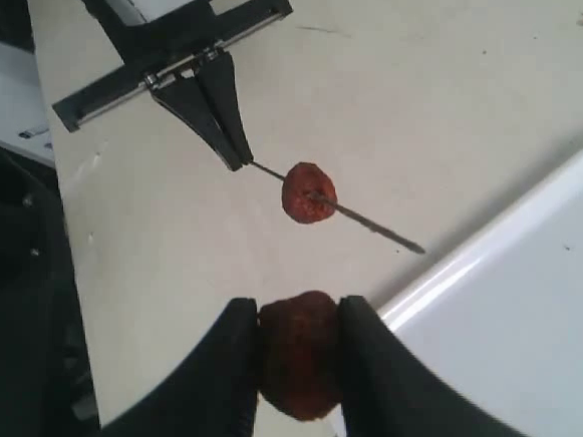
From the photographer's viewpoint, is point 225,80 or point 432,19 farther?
point 432,19

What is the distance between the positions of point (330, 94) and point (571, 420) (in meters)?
0.295

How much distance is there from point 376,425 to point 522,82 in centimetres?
34.3

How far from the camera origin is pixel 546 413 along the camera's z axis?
28.4 cm

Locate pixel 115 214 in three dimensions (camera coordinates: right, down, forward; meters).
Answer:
(-0.180, -0.004, 0.509)

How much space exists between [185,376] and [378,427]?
1.25 inches

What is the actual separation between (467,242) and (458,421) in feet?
0.907

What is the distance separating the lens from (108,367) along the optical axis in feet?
1.461

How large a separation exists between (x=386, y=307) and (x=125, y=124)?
0.367 metres

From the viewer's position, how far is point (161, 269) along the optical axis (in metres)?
0.456

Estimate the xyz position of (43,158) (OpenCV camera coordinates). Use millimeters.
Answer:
(-666, -161, 1337)

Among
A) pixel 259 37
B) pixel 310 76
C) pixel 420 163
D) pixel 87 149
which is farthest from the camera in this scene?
pixel 87 149

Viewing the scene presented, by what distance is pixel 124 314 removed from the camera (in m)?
0.458

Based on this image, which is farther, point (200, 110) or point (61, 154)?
point (61, 154)

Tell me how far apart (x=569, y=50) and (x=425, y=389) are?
0.351 meters

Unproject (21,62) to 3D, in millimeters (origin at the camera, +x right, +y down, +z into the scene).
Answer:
(-618, -358, 1130)

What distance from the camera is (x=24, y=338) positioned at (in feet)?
1.637

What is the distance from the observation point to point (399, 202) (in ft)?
1.208

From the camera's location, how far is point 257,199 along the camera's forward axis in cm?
43.0

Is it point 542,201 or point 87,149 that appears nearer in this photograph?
point 542,201

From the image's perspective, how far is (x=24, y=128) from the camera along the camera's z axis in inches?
48.96

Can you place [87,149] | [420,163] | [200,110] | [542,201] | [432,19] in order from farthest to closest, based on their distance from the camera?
[87,149], [432,19], [420,163], [542,201], [200,110]

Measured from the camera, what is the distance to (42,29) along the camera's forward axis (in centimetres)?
72.2
